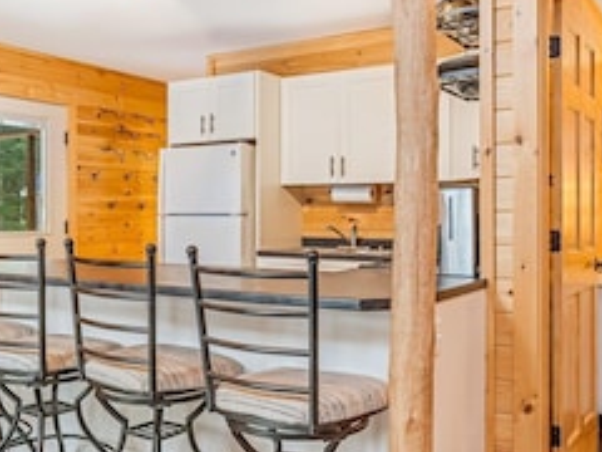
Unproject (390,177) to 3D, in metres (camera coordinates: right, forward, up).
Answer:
(0.55, 4.80, 0.31)

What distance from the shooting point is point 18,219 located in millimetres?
5339

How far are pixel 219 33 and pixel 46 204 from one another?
6.15 feet

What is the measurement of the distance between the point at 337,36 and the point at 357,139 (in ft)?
2.78

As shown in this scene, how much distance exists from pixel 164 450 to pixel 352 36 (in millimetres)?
3429

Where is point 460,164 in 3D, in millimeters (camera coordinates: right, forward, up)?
(973, 4686, 383)

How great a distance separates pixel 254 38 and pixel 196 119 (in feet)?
2.34

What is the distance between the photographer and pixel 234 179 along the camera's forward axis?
5092 millimetres

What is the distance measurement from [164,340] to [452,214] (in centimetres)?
125

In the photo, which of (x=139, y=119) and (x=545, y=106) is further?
(x=139, y=119)

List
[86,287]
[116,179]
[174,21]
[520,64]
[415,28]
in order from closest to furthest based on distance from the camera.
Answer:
[415,28] → [86,287] → [520,64] → [174,21] → [116,179]

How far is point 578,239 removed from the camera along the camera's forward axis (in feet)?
10.7

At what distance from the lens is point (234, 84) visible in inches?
205

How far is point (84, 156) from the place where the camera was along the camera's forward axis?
5863mm

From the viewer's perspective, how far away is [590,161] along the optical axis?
3542mm

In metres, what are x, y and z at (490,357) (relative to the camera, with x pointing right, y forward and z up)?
(0.70, 2.83, -0.49)

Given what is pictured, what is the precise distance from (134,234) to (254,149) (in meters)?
1.77

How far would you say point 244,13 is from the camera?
4.67 meters

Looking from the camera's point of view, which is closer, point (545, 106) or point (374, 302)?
point (374, 302)

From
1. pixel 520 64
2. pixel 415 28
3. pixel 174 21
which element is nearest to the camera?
pixel 415 28

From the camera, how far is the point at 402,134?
1.87 metres

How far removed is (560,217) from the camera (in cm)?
292
